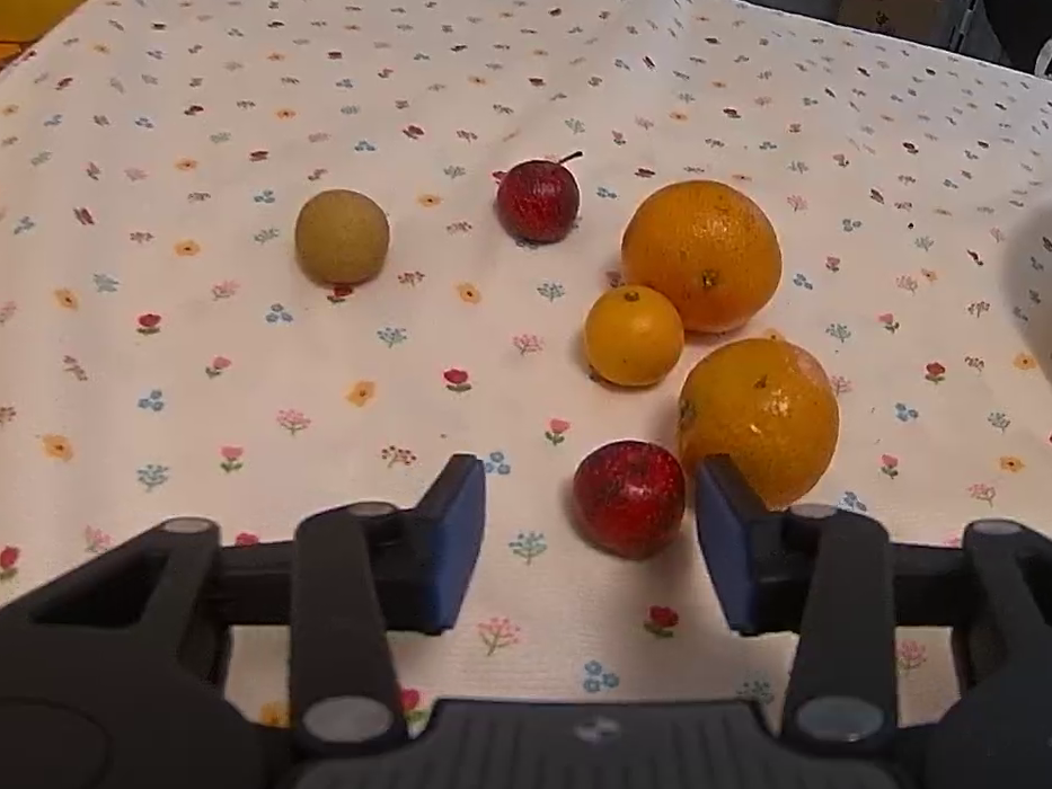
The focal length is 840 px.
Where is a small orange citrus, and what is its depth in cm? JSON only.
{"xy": [633, 335], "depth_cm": 20.9}
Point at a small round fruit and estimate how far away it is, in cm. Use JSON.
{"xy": [629, 498], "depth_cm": 17.0}
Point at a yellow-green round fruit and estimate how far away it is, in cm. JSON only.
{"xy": [342, 236], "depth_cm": 22.1}
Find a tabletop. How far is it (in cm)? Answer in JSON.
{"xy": [153, 312], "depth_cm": 20.6}
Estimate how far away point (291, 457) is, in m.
0.180
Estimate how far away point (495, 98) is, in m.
0.329
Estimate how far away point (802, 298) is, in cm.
25.9
